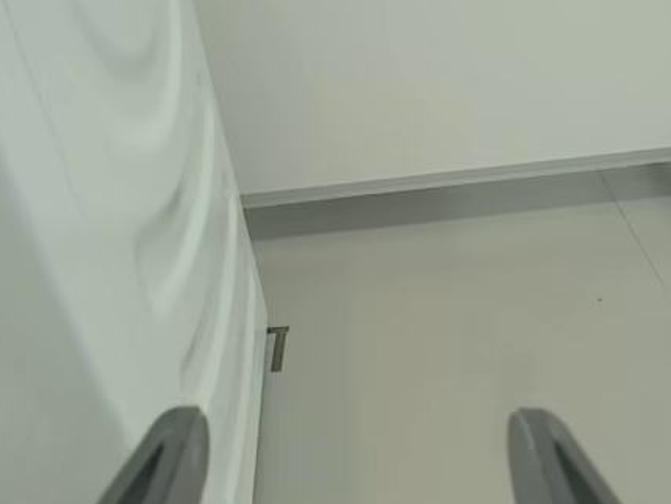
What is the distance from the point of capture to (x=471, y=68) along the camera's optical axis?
3.247 ft

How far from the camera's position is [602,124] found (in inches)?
40.51

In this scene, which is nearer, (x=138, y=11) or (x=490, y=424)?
(x=138, y=11)

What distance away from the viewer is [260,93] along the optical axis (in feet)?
3.257

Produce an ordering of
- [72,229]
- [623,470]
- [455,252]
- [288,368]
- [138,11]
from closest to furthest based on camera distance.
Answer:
1. [72,229]
2. [138,11]
3. [623,470]
4. [288,368]
5. [455,252]

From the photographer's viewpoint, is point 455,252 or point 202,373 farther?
point 455,252

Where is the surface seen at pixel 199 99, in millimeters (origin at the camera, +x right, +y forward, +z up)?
(-127, 736, 135)

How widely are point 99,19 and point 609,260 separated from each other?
716 millimetres

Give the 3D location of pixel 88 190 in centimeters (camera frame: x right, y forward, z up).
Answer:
(-12.7, 40.2, 3.1)

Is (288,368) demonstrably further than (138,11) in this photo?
Yes

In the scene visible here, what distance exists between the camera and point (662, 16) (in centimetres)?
97.3

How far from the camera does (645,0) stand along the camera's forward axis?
0.963 m

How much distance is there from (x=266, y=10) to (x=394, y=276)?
0.345 metres

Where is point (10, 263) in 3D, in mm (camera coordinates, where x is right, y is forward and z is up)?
(-144, 338, -5)

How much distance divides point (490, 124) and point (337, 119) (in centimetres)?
19.3

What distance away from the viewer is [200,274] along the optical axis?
61.5 cm

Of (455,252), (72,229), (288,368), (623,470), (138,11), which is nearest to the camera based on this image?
(72,229)

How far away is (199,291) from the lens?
23.85 inches

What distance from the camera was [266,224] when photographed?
1185 mm

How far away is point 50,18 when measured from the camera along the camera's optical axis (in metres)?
0.395

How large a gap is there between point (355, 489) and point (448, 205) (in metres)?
0.555

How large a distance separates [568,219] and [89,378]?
835mm

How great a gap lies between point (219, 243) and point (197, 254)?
0.093 metres
